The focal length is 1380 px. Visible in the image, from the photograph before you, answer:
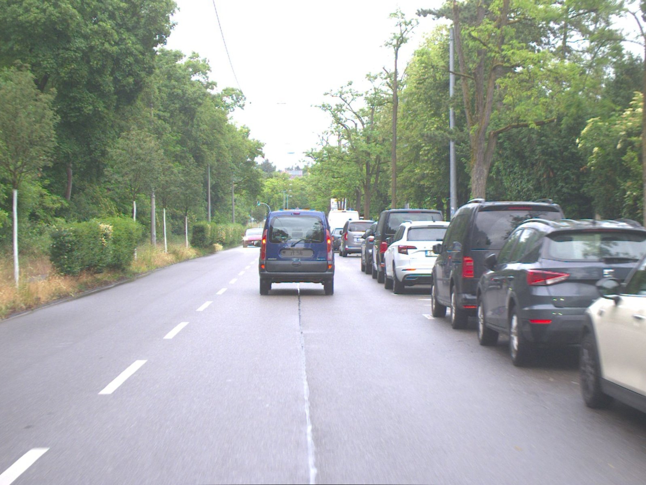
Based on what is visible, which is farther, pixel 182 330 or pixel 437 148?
pixel 437 148

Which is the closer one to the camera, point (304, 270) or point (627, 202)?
point (304, 270)

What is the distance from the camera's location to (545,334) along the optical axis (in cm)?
1397

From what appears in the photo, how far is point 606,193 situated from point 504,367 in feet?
72.4

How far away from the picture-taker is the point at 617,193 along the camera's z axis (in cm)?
3580

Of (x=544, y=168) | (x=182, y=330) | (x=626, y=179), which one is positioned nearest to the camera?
(x=182, y=330)

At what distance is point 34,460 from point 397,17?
6523 centimetres

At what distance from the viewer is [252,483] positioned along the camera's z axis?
796cm

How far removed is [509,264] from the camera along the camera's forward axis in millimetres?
16410

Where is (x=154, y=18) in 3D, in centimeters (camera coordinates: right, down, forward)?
(-833, -1097, 6816)

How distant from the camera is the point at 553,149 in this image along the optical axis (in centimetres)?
4213

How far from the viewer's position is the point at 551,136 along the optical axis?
1668 inches

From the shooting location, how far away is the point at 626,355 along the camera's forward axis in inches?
406

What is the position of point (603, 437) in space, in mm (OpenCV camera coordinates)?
(2007, 1387, 9934)

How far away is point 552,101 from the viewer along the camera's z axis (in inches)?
1771

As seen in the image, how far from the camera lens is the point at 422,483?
8.09 m

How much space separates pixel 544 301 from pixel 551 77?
2683 centimetres

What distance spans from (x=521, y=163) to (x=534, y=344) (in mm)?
32757

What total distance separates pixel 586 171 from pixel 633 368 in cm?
3284

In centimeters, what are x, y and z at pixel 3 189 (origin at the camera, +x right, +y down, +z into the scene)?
(-1118, -183, 4819)

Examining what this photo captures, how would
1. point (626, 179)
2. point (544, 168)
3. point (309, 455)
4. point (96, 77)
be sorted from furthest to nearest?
point (96, 77) → point (544, 168) → point (626, 179) → point (309, 455)

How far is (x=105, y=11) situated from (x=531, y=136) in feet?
98.6
